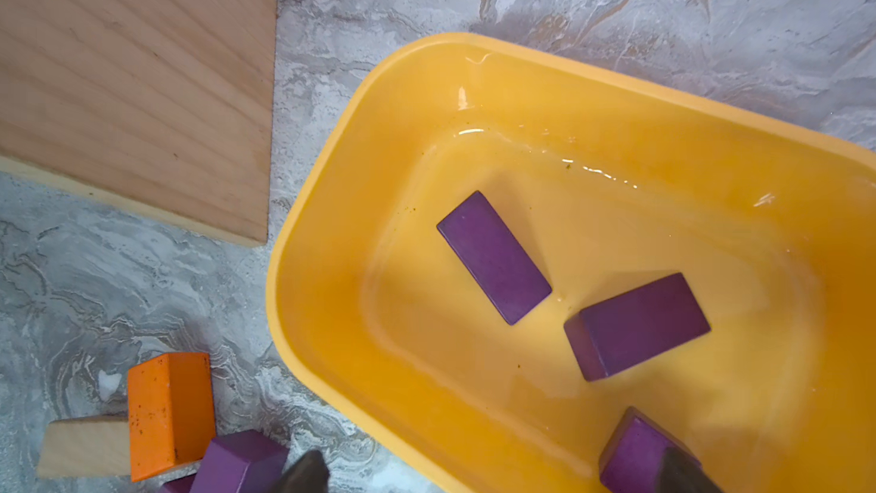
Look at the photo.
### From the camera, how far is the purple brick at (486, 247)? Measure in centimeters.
21.1 centimeters, roughly.

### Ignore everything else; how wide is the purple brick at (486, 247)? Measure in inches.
Looks like 1.1 inches.

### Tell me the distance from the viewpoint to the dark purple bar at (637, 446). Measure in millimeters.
163 millimeters, roughly.

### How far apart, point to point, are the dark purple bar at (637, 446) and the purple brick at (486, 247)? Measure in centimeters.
My estimate is 10.8 centimeters.

